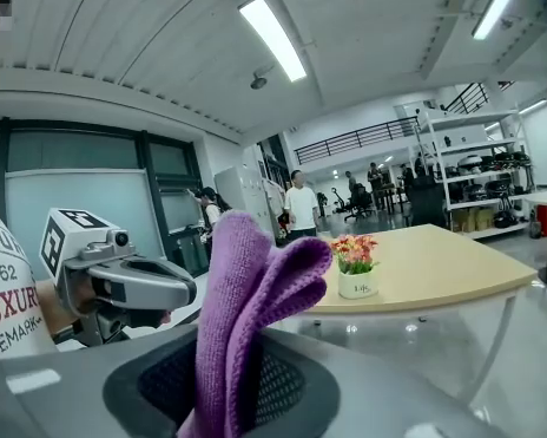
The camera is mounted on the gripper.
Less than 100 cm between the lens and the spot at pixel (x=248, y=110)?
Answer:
No
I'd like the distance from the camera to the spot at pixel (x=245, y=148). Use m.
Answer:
The depth is 3.925 m.
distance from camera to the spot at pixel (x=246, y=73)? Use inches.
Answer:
78.8 in, roughly.
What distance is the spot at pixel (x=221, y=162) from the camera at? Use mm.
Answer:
I'd estimate 3006 mm.
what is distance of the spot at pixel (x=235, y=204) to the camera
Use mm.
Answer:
I'd say 2628 mm.
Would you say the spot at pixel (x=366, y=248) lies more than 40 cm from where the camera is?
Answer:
Yes
